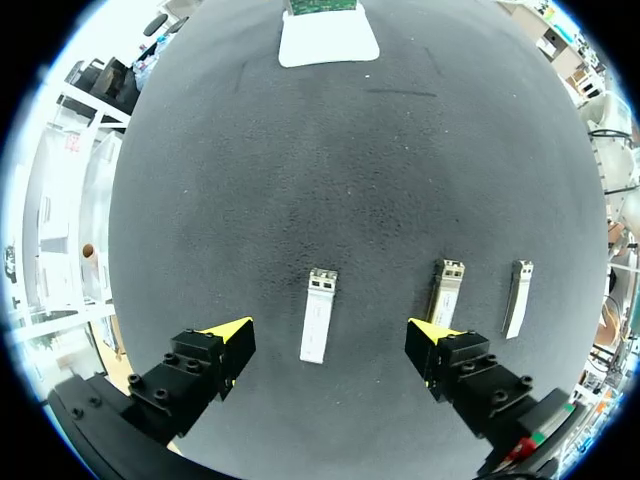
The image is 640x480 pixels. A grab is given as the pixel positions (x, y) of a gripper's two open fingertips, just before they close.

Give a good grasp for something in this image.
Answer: [[287, 312], [349, 323]]

